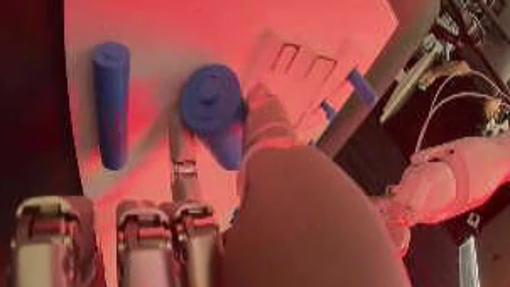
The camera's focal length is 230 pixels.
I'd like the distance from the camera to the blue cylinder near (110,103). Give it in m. 0.078 m
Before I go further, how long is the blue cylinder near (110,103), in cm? 4.8 cm
